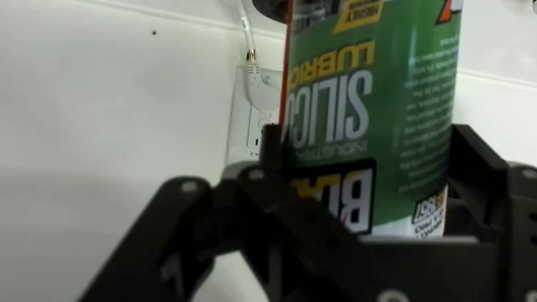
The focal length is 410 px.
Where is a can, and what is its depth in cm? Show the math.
Location: (374, 66)
Edges: (286, 54), (456, 69)
Apparent size = √((456 − 286)² + (69 − 54)²) = 171 px
Actual size ≈ 5.8 cm
Distance = focal length × actual size ÷ apparent size = 410 × 5.8 ÷ 171 = 13.9 cm
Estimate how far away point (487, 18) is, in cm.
58.3
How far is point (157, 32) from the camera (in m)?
0.448
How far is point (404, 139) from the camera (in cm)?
13.1
